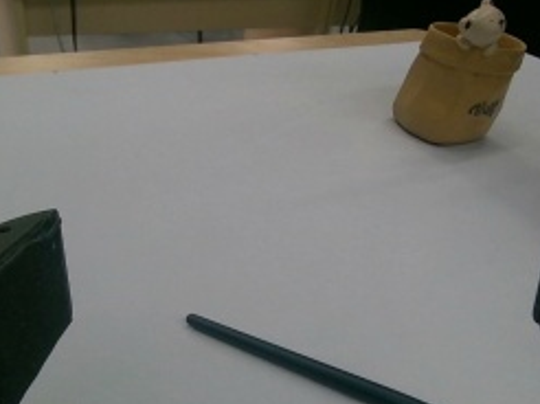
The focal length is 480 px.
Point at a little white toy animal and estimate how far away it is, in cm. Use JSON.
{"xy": [484, 23], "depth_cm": 31.7}
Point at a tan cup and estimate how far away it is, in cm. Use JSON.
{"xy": [457, 82], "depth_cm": 34.8}
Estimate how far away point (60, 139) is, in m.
0.309
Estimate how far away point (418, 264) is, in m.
0.256
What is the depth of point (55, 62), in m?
0.457
